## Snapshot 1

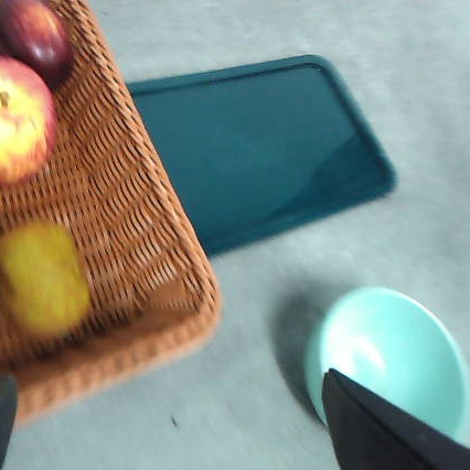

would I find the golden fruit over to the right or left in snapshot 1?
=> left
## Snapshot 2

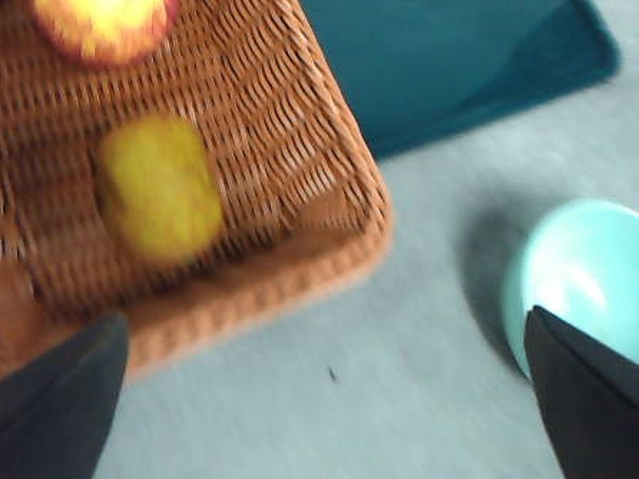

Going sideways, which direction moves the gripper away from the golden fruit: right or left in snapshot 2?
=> right
